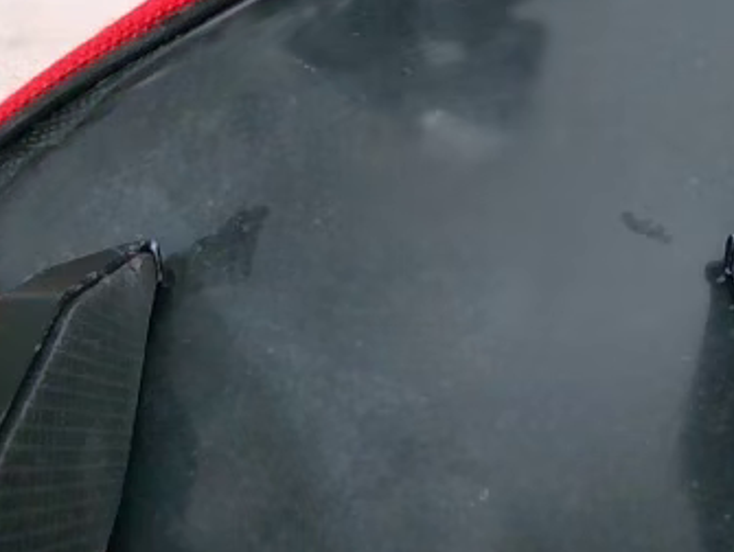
Range to the paddle at pixel 542,244?
10.6cm
I want to know how far the spot at pixel 507,14 is from the paddle at pixel 542,244.
3.3cm
How far from the camera would you say the spot at pixel 515,12 is?
11.5cm
